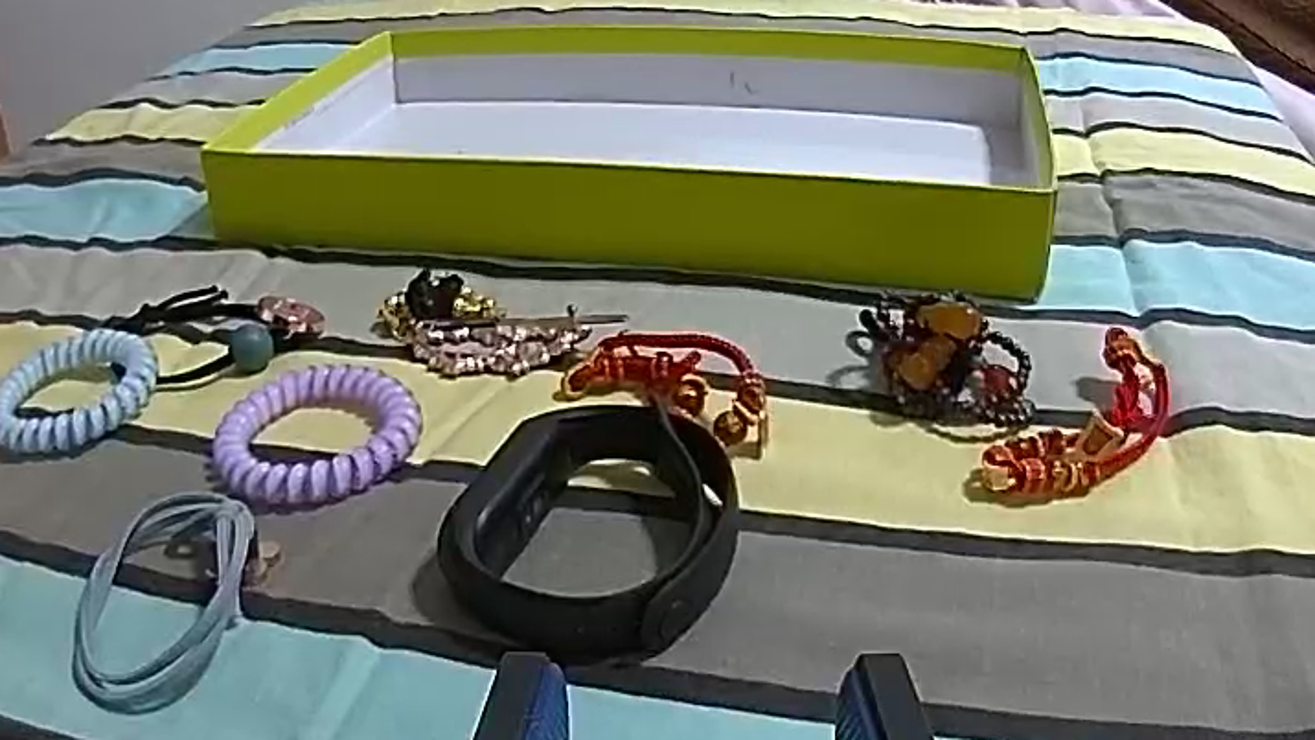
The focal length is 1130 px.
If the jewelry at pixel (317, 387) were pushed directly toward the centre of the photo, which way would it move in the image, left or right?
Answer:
Right.
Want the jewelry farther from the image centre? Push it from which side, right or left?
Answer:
Right.
